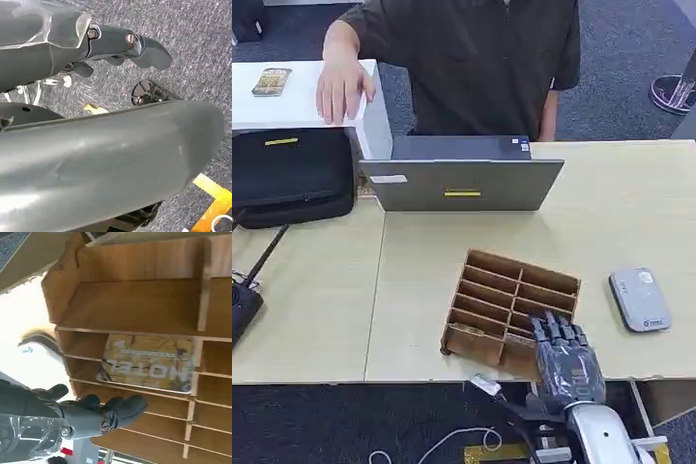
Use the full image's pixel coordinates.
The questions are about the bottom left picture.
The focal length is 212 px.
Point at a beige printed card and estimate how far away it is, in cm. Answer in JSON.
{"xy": [147, 363], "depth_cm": 12.4}
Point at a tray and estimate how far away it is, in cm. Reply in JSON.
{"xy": [140, 303], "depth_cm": 15.2}
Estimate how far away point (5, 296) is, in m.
0.288
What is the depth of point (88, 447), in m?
1.536
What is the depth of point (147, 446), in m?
0.215
